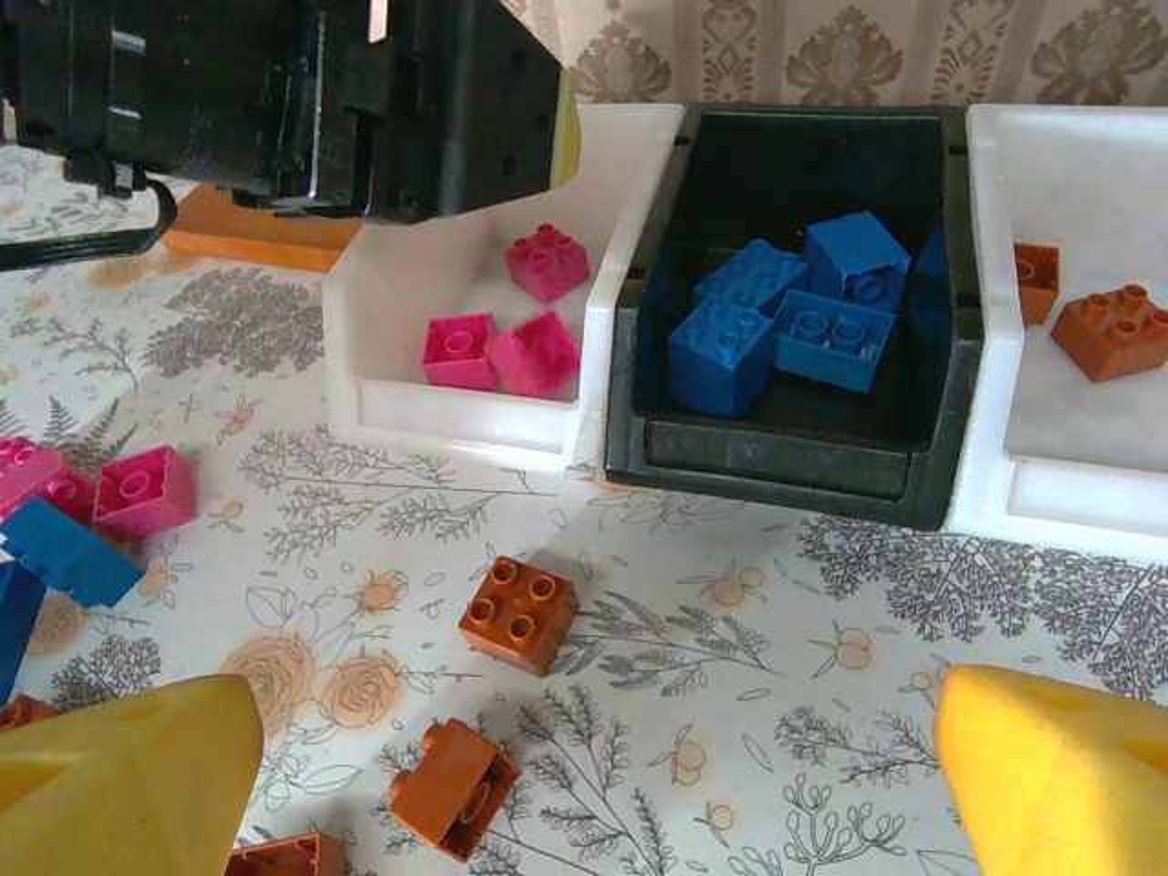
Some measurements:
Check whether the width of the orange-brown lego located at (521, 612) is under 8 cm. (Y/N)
Y
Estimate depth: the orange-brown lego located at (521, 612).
25 cm, roughly.
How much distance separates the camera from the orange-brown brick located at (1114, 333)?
It's about 28 cm away.
